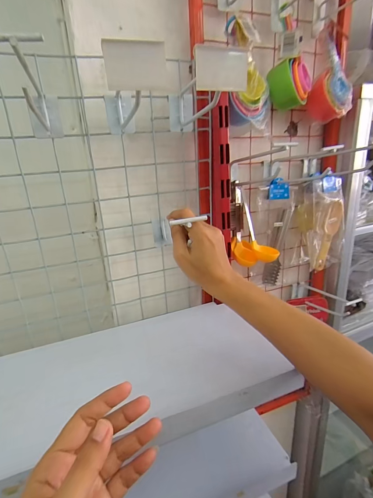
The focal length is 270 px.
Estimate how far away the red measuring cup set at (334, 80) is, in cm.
53.0
